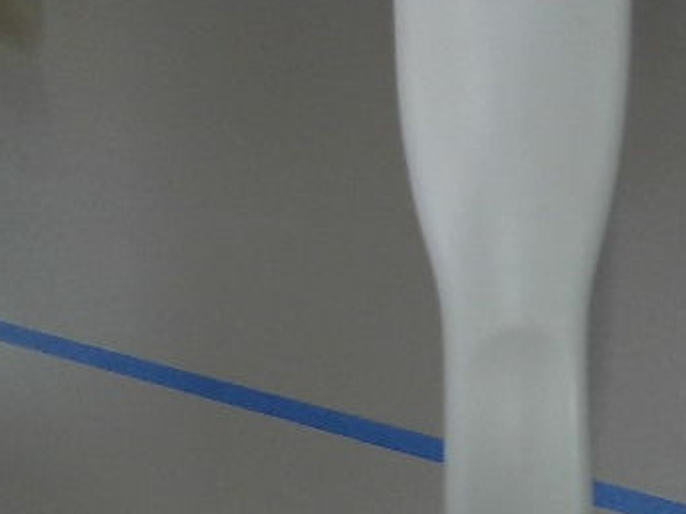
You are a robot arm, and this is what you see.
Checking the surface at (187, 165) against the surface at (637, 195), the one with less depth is the surface at (637, 195).
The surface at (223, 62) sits 356 mm from the camera.
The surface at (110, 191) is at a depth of 402 mm.
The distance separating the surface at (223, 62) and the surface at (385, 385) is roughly 141 mm.
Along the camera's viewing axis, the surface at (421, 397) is 357 mm out.
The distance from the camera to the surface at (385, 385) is 364 mm.
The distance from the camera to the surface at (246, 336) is 389 mm.
